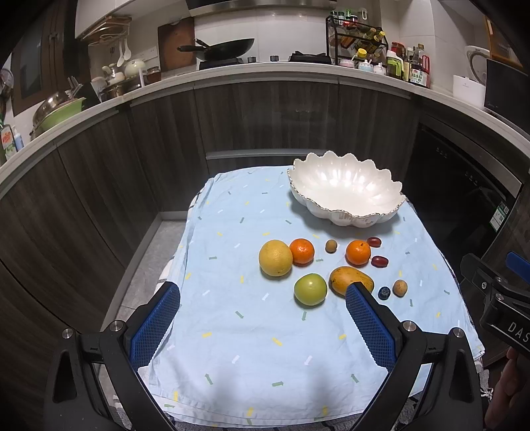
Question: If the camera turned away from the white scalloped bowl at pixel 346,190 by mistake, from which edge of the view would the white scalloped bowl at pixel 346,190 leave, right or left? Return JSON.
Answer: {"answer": "right"}

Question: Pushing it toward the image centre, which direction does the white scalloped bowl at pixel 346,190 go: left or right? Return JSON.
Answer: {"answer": "left"}

